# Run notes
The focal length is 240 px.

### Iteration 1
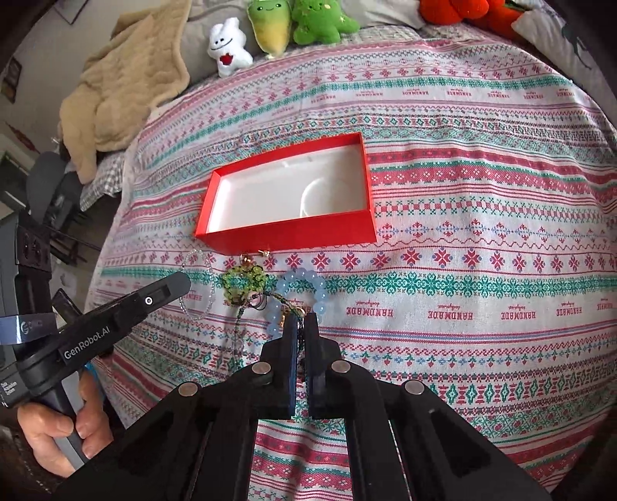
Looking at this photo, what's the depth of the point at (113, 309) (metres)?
0.099 m
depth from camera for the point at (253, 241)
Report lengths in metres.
0.238 m
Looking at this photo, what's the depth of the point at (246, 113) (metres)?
0.379 m
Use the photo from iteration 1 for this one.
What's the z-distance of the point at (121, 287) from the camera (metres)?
0.349 m
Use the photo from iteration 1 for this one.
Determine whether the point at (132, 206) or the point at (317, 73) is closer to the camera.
the point at (317, 73)

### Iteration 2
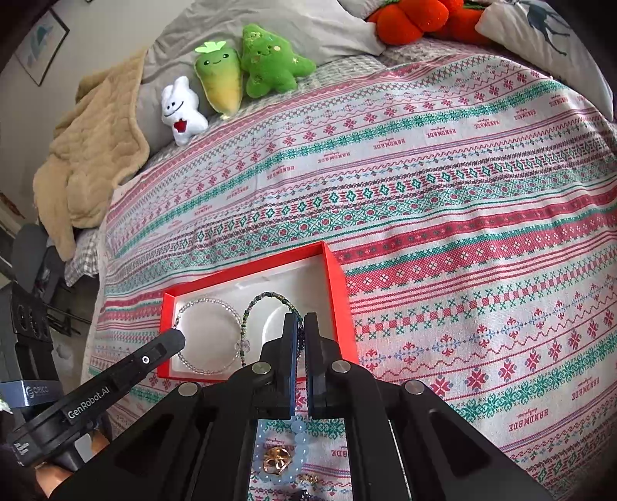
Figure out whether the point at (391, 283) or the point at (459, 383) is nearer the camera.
the point at (459, 383)
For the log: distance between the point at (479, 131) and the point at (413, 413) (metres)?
0.315 m
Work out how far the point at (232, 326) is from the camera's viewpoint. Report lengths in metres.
0.195 m
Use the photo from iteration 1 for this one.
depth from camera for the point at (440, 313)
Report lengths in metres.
0.171 m

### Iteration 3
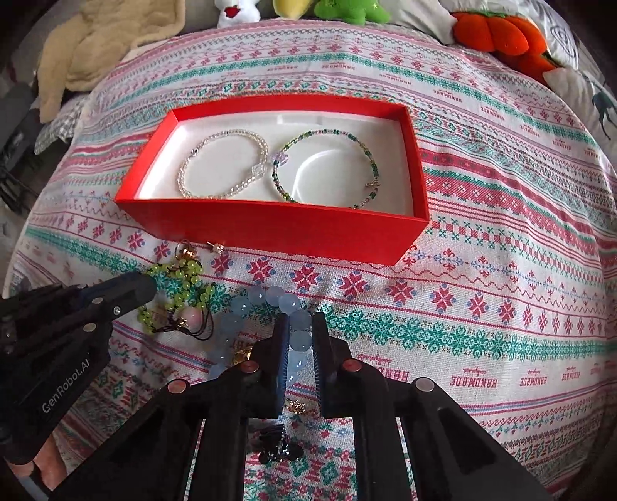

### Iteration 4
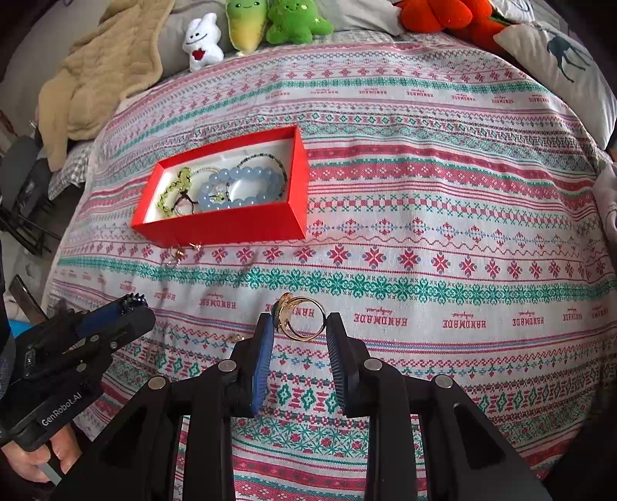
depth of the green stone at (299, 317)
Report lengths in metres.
0.183 m
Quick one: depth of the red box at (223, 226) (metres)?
0.200 m
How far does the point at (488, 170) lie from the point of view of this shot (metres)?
0.190 m

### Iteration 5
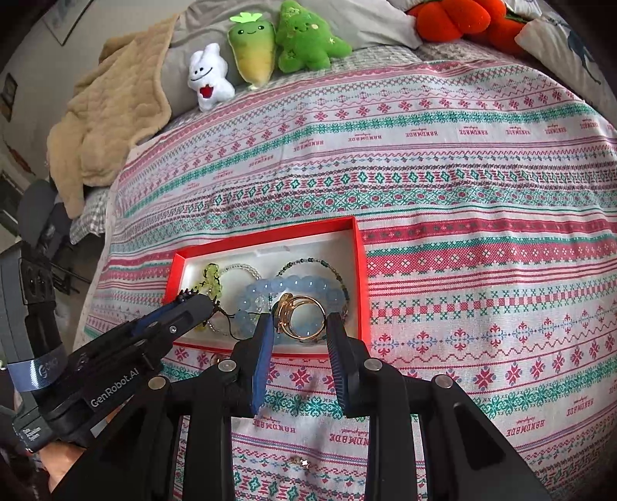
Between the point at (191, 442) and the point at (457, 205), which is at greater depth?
the point at (457, 205)
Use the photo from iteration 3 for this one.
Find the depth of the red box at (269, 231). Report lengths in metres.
0.125 m
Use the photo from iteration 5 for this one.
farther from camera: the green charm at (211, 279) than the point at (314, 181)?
no
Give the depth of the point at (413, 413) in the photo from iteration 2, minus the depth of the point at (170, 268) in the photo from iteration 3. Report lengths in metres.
-0.099 m
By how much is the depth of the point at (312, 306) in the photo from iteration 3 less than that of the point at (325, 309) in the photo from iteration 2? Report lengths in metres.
0.028 m
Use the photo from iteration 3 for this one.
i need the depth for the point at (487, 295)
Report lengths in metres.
0.123 m
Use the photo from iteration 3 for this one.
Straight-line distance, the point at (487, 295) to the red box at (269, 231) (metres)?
0.148 m
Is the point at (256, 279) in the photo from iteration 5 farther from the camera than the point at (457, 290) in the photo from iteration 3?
yes
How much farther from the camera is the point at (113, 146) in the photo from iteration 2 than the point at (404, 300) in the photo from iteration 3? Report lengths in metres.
0.446 m
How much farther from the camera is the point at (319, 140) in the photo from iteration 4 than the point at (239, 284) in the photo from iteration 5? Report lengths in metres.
0.049 m
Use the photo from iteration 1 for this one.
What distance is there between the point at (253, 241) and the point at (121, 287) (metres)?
0.317 m
